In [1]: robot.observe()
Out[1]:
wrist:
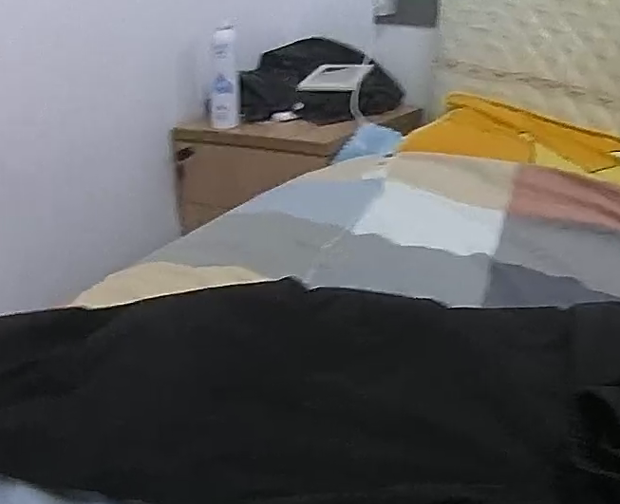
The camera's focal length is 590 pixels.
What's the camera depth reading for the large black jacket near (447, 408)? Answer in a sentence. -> The depth of the large black jacket near (447, 408) is 13.8 inches.
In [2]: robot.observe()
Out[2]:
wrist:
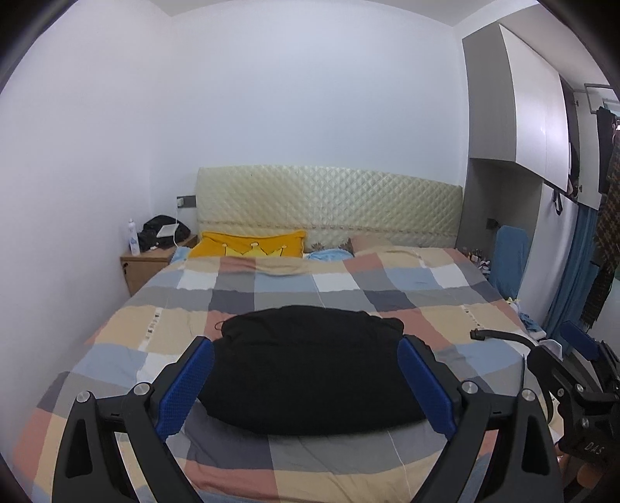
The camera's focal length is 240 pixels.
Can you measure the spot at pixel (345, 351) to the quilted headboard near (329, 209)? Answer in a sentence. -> From the spot at pixel (345, 351) to the quilted headboard near (329, 209) it is 42.6 inches.
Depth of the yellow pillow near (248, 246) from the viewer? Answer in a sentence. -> The image puts the yellow pillow near (248, 246) at a depth of 49.4 inches.
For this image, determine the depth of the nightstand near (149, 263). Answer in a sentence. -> The nightstand near (149, 263) has a depth from the camera of 47.3 inches.
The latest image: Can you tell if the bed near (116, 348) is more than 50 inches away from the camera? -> No.
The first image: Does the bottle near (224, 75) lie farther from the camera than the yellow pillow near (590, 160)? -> Yes.
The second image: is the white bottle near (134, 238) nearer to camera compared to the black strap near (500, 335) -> No.
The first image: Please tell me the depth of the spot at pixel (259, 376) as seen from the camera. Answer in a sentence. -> Looking through the camera, the spot at pixel (259, 376) is about 15.0 inches away.
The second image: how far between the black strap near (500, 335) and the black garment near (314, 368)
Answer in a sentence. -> The direct distance between the black strap near (500, 335) and the black garment near (314, 368) works out to 30.9 inches.
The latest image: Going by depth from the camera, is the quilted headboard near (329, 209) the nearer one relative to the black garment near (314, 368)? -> No.
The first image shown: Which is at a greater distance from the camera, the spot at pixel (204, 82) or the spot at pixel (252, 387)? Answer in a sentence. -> Out of the spot at pixel (204, 82) and the spot at pixel (252, 387), the one further from the camera is the spot at pixel (204, 82).
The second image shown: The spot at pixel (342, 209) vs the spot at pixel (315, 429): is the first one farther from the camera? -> Yes.
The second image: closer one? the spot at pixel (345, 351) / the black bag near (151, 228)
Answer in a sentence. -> In the depth comparison of the spot at pixel (345, 351) and the black bag near (151, 228), the closer one is the spot at pixel (345, 351).
